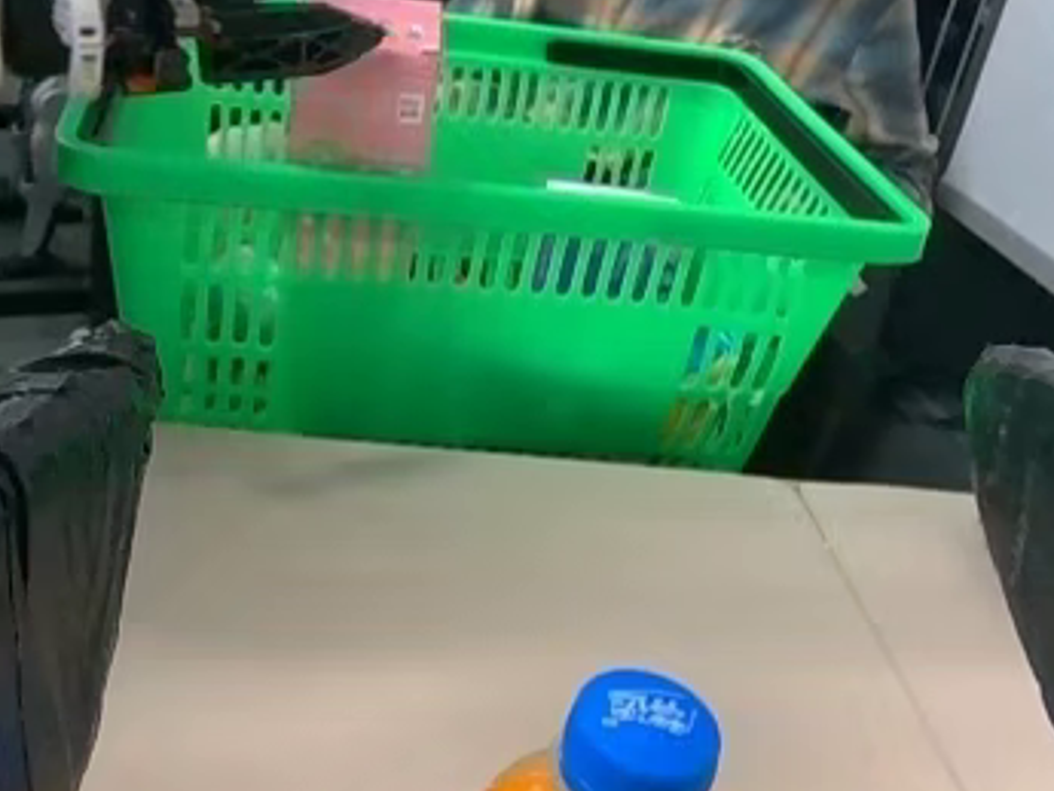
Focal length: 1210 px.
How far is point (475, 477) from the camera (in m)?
0.56
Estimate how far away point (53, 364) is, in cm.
8.8
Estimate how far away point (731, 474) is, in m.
0.58
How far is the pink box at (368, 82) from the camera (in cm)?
53.2
